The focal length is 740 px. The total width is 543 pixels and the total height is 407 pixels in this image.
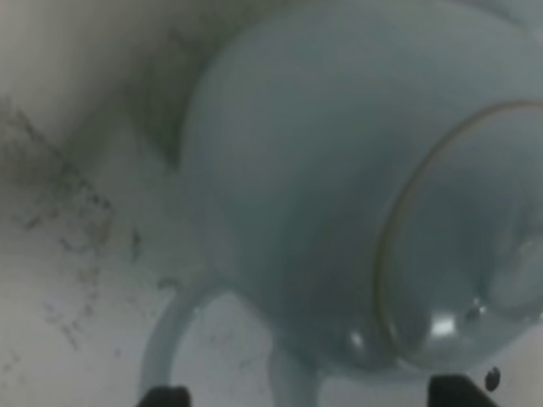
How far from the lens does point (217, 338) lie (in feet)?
0.64

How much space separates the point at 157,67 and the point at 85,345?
67 millimetres

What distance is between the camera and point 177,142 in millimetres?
168

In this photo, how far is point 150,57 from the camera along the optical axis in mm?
157

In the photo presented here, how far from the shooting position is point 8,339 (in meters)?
0.16

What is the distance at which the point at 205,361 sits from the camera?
0.20 metres

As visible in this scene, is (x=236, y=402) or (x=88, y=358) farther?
(x=236, y=402)

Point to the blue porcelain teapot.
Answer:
(371,172)

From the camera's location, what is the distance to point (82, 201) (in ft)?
0.53

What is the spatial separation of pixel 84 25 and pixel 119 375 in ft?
0.28

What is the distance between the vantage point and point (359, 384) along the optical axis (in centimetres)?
23.0

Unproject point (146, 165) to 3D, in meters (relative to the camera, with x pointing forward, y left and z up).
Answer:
(0.166, 0.028, 0.008)

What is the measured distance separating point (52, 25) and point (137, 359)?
83 millimetres

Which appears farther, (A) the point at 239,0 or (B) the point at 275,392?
(B) the point at 275,392

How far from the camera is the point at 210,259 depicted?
7.25 inches

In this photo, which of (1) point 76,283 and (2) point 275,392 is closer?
(1) point 76,283

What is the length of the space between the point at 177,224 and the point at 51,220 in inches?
1.17

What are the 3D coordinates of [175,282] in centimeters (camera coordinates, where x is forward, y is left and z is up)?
(18.1, 2.4, -1.9)
